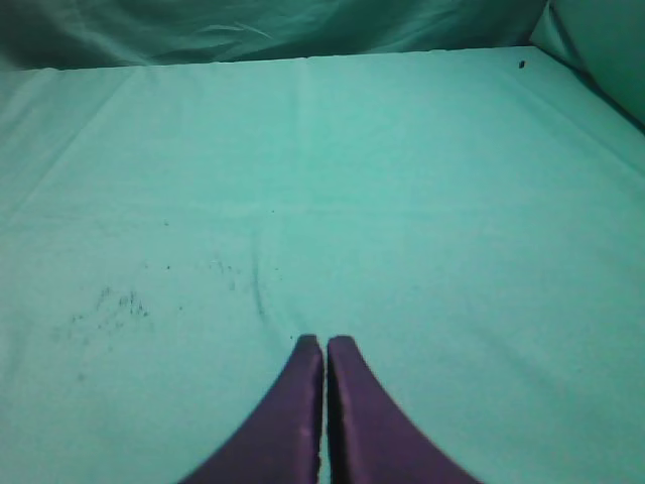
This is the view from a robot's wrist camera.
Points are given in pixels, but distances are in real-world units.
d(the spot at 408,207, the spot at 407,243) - 44 millimeters
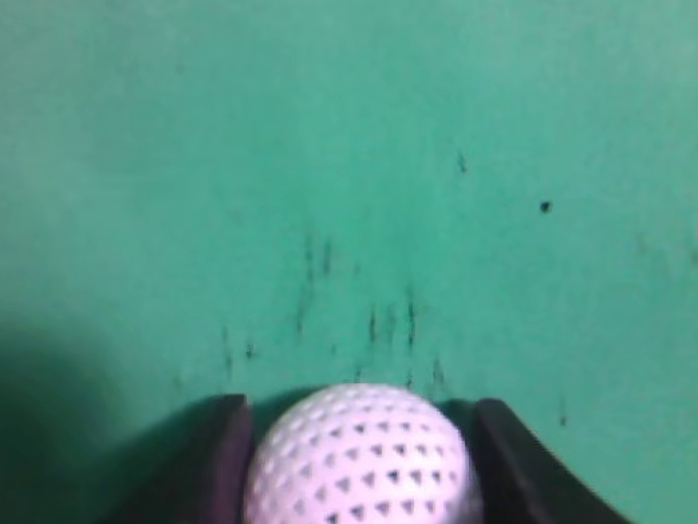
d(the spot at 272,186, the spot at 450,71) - 39 millimeters
